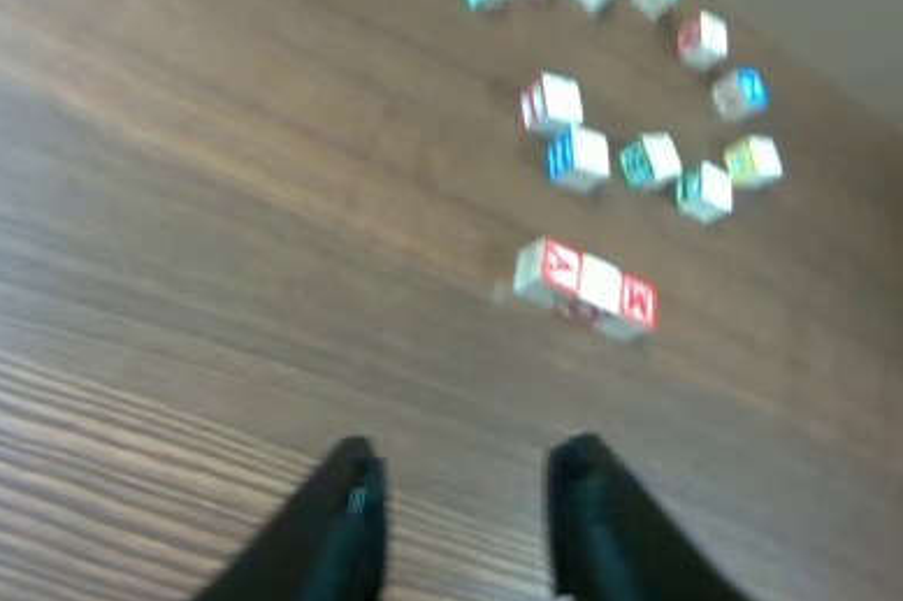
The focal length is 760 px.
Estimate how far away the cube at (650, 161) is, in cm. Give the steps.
Real size ≈ 4.3 cm
Opposite edges: (623, 175), (677, 148)
Size in the image = √((677 - 623)² + (175 - 148)²) = 60 px
Distance = focal length × real size / size in the image = 760 × 4.3 / 60 = 54.5 cm
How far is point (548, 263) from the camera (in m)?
0.449
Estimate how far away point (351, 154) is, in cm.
44.2
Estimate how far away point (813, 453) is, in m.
0.544
